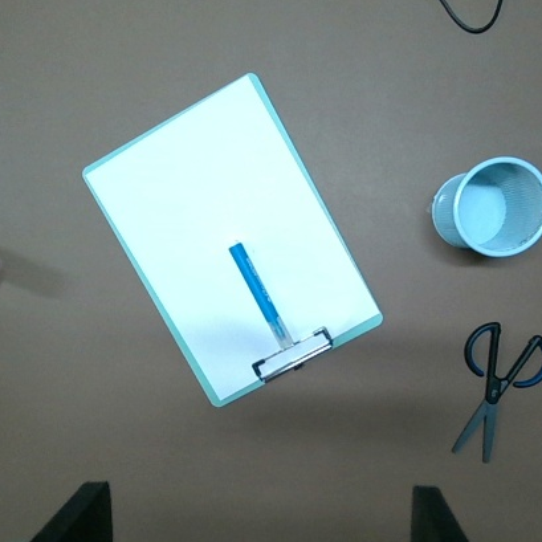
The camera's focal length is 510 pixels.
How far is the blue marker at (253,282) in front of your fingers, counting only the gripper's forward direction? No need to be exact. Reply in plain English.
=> Projected onto the approach axis, the distance from the fingertips to the blue marker at (253,282) comes to 41 centimeters.
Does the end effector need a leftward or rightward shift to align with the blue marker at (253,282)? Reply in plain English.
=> To reach the blue marker at (253,282), the hand has to go left.
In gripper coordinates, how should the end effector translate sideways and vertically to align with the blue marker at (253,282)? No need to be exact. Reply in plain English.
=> To line the gripper up with the blue marker at (253,282) in its own frame, it should move 4 centimeters to the left and 5 centimeters up.
